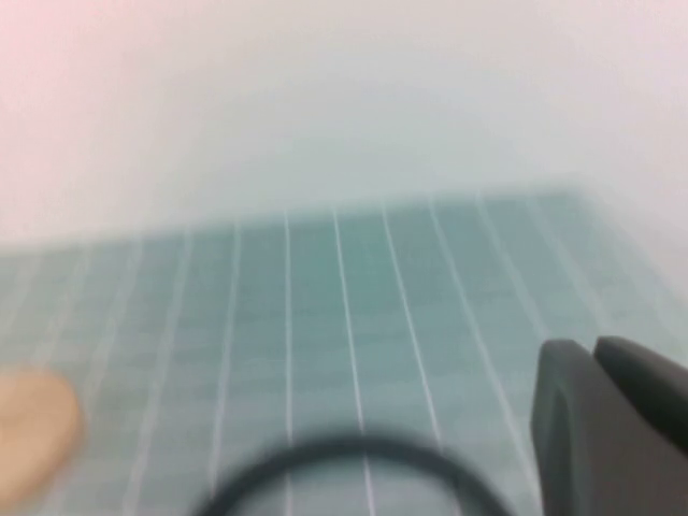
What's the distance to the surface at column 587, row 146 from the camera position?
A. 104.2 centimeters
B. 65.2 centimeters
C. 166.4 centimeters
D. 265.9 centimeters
B.
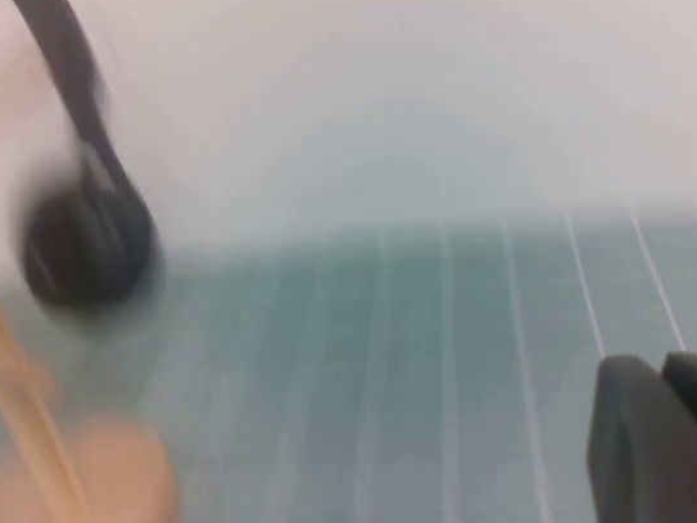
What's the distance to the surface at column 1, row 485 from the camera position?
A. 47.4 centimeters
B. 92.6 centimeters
A.
